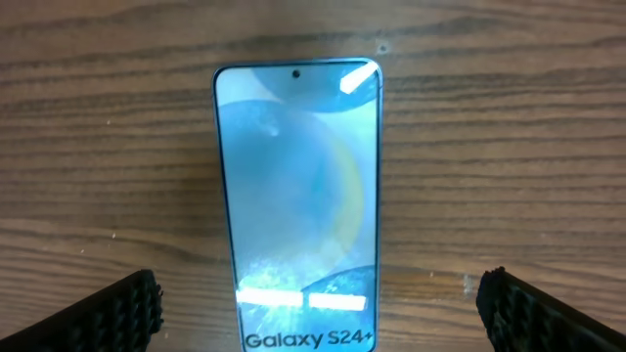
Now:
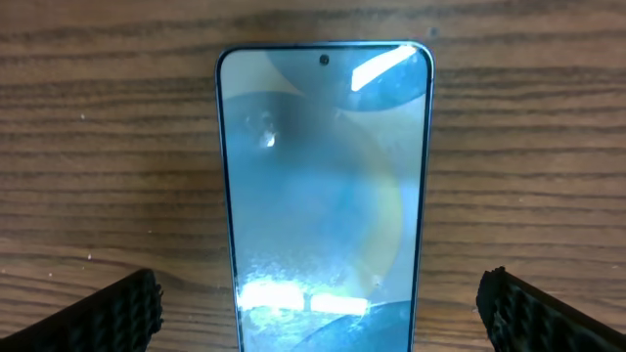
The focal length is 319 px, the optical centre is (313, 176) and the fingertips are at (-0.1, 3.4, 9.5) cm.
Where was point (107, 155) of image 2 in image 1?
[127, 153]
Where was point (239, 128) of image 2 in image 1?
[232, 131]
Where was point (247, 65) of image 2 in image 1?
[237, 79]
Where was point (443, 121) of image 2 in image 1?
[394, 119]
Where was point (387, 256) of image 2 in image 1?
[353, 230]
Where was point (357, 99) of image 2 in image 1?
[324, 103]
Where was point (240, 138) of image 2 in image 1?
[233, 139]
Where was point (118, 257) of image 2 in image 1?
[137, 236]
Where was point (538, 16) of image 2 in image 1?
[464, 35]
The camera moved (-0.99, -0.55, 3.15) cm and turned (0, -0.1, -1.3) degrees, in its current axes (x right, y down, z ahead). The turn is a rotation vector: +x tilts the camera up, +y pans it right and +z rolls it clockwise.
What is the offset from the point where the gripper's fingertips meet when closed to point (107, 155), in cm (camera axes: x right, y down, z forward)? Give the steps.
In image 1: (127, 153)
Lens distortion: small
Corrected for the turn = (127, 153) rotated by (0, 0.1, 1.3) degrees = (128, 149)
Shift in x = 128 - 107 = 21 px
Pixels from centre = 128 - 313 = -185 px
Depth = (focal length × move right - pixels from centre × move ahead) / shift = (319 × (-0.99) - (-185) × 3.15) / 21 = (-315.81 - (-582.75)) / 21 = 266.94 / 21 = 12.7 cm
Right of the camera = (x - centre x) × depth / focal length = (107 - 313) × 12.7 / 319 = -8.2 cm
Down from the camera = (y - centre y) × depth / focal length = (155 - 176) × 12.7 / 319 = -0.8 cm
Offset = (right, down, depth) - fingertips = (-8.2, -0.8, 12.7) - (-0.1, 3.4, 9.5) = (-8.1, -4.2, 3.2) cm
Would closing now pinch that exact spot? no
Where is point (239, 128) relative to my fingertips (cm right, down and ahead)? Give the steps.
In image 1: (232, 131)
Lens distortion: small
Corrected for the turn = (232, 131) rotated by (0, 0.1, 1.3) degrees = (234, 129)
Shift in x = 234 - 239 = -5 px, too small to triangulate
Depth by eye ≈ 11.3 cm
Right of the camera = (x - centre x) × depth / focal length = (239 - 313) × 11.3 / 319 = -2.6 cm
Down from the camera = (y - centre y) × depth / focal length = (128 - 176) × 11.3 / 319 = -1.7 cm
Offset = (right, down, depth) - fingertips = (-2.6, -1.7, 11.3) - (-0.1, 3.4, 9.5) = (-2.5, -5.1, 1.8) cm
Would closing now pinch that exact spot? no
